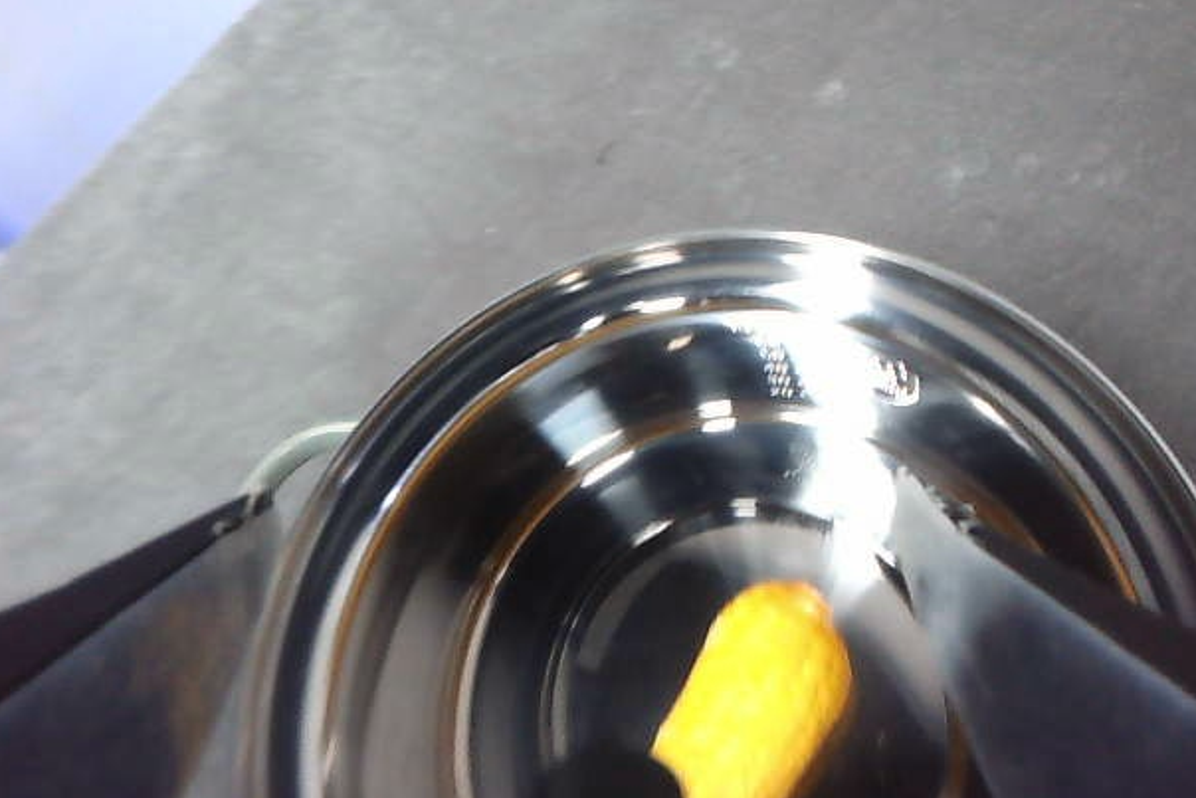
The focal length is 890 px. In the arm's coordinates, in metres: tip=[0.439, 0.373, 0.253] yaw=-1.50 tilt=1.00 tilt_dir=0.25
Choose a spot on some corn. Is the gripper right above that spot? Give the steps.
Corn: at (755, 699)
Going straight down, the gripper lands at: (724, 712)
Gap right in the image ≈ 0.009 m
Gap up in the image ≈ 0.002 m
Image right, in the arm's axes = (cos(yaw), sin(yaw)) = (cos(-1.50), sin(-1.50)) = (0.071, -0.997)
Image up, in the arm's axes = (-sin(yaw), cos(yaw)) = (0.997, 0.071)
Move = gap right · image right + gap up · image up = 0.009 · (0.071, -0.997) + 0.002 · (0.997, 0.071) = (0.003, -0.009) m
Target = tip + move = (0.439, 0.373) + (0.003, -0.009) = (0.442, 0.364) m
Distance to move = √(0.003² + (-0.009)²) = 0.009 m
Lined up (within 0.02 m)? 0.009 < 0.02, so yes
